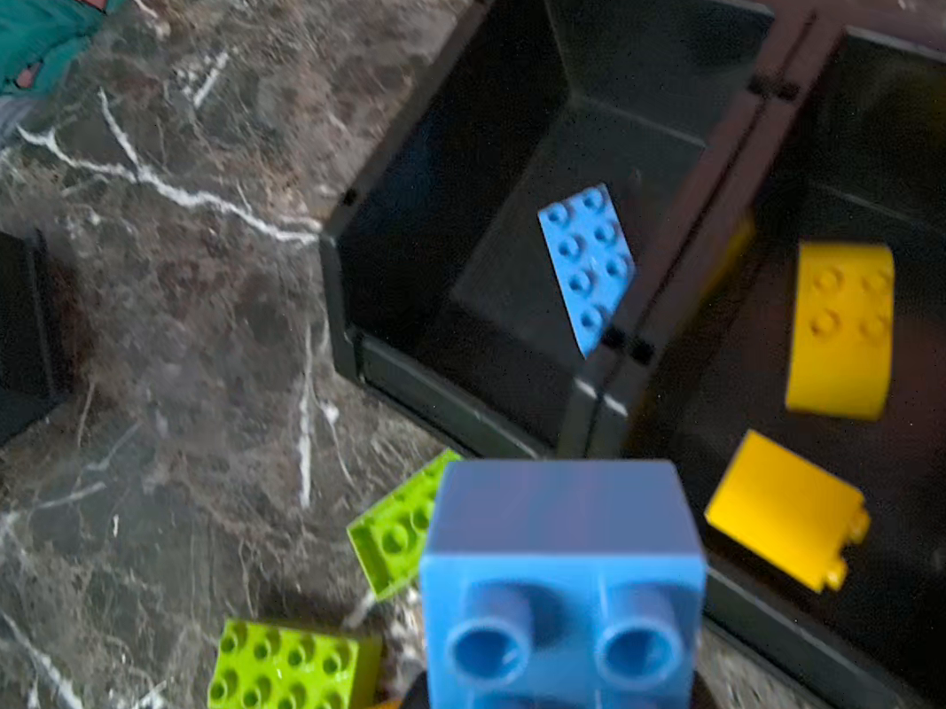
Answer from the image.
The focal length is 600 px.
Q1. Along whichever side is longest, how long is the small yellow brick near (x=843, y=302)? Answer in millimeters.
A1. Estimated 59 mm.

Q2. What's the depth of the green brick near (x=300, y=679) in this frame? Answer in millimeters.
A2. 232 mm from the camera.

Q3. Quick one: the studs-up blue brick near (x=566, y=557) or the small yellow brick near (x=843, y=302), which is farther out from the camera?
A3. The small yellow brick, by depth.

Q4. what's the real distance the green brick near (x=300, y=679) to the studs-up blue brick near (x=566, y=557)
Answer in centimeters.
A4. Estimated: 21.5 cm.

